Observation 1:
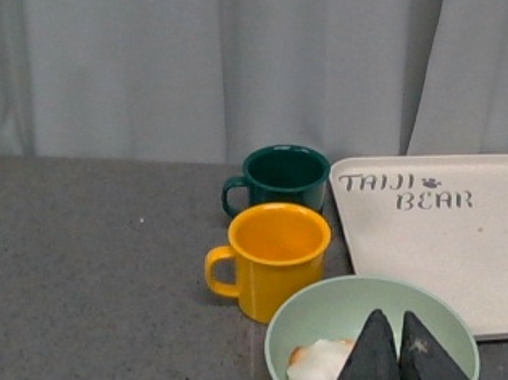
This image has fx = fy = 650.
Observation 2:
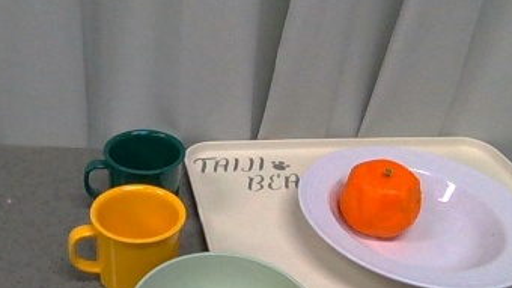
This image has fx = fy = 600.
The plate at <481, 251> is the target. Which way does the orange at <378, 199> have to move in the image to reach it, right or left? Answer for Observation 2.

right

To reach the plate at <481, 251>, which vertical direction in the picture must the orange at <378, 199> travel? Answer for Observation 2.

down

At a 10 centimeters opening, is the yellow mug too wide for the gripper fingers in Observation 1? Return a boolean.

false

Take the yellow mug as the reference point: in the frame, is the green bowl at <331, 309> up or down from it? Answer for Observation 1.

down

